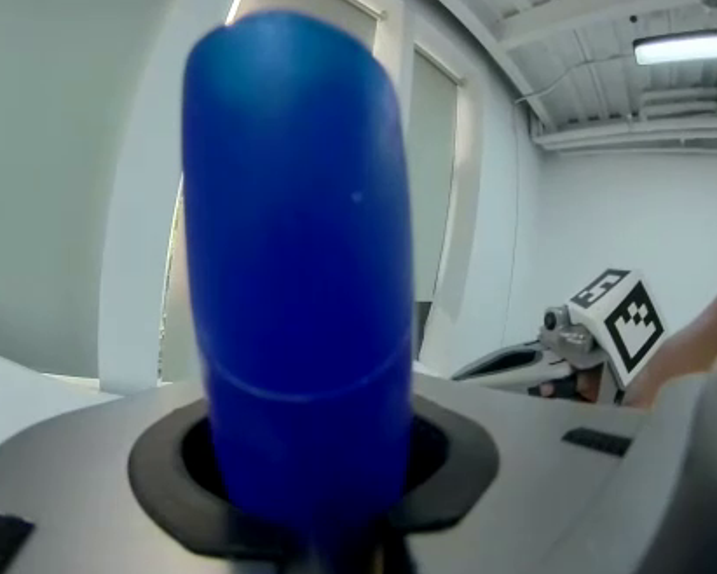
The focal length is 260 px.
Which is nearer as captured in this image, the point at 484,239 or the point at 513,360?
the point at 513,360

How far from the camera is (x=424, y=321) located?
1.942m

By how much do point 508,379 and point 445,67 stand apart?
2206 millimetres

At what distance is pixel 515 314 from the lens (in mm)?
2498

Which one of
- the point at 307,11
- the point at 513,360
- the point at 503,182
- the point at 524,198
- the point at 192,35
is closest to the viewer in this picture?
the point at 513,360

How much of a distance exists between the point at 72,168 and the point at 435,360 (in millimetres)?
2233

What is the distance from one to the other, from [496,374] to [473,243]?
1.700 m

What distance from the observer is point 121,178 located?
1.730 ft

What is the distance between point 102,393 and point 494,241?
241.0 centimetres

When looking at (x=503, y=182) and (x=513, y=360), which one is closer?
(x=513, y=360)

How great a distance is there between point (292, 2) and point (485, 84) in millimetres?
1557

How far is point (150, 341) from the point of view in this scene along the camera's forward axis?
27.27 inches

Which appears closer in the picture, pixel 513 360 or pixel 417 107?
pixel 513 360

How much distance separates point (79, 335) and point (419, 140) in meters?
2.015

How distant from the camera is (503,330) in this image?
2.364 meters

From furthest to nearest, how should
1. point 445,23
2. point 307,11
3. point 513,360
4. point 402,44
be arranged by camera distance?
point 445,23
point 402,44
point 307,11
point 513,360

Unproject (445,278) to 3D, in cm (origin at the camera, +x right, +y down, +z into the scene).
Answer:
(61.4, -5.3, 184.7)

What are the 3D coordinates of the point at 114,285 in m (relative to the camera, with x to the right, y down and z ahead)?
(-0.722, 0.023, 0.585)

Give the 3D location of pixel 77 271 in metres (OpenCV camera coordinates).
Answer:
(-0.942, -0.012, 0.588)

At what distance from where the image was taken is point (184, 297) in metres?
0.871

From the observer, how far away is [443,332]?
186.1 centimetres

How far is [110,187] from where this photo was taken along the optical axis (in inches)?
23.49

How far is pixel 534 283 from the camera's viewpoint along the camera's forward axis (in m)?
2.671
